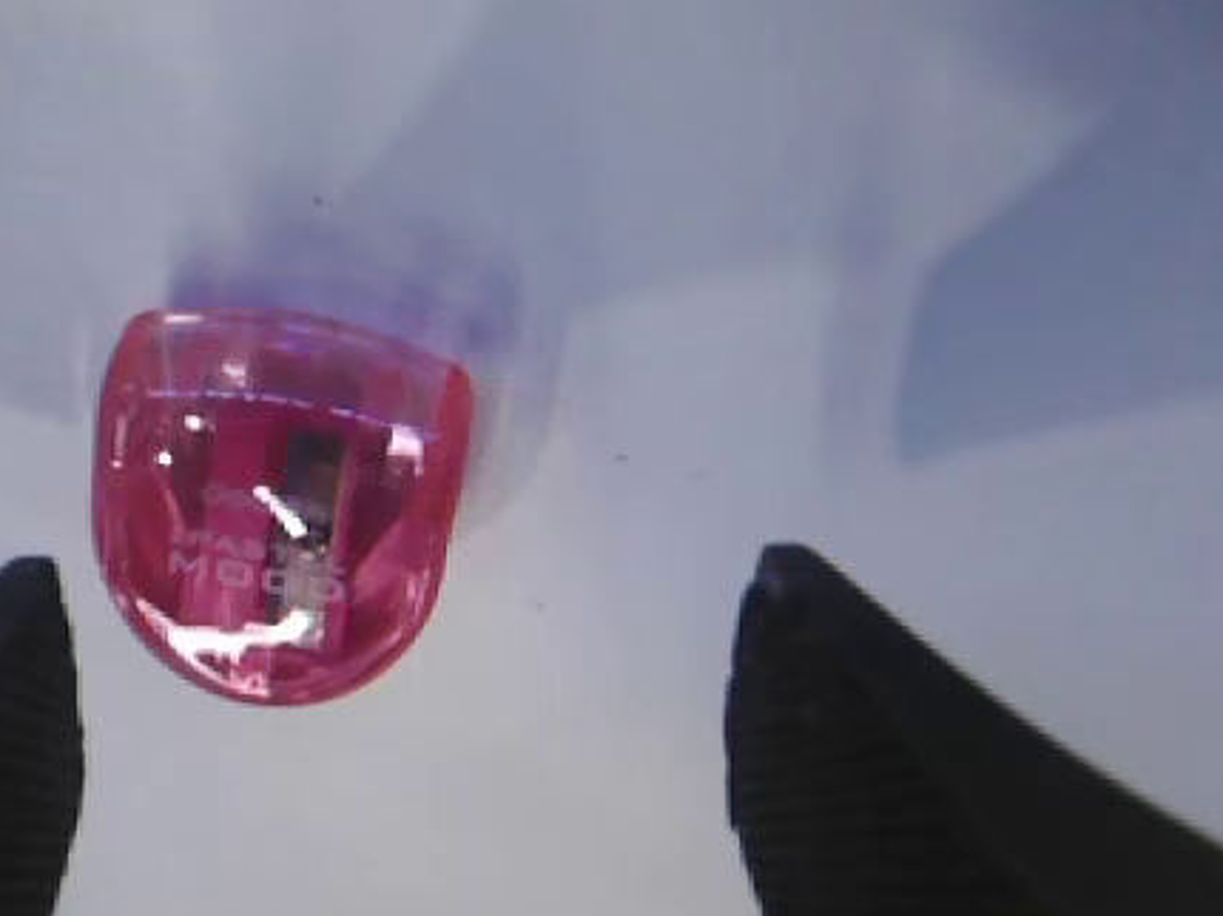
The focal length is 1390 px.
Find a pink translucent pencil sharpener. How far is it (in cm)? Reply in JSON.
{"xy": [277, 473], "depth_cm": 13.8}
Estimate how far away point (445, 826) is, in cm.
17.5
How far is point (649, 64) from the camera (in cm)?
13.1
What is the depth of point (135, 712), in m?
0.176
